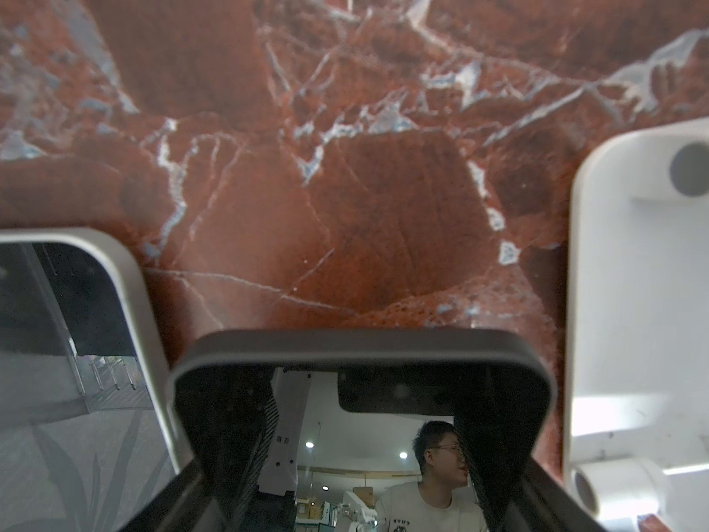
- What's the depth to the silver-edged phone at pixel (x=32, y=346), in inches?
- 3 in
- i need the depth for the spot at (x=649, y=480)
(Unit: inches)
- 3 in
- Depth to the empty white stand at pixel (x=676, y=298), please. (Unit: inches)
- 3 in
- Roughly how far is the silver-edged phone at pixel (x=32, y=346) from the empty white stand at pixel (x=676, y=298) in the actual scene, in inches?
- 6 in
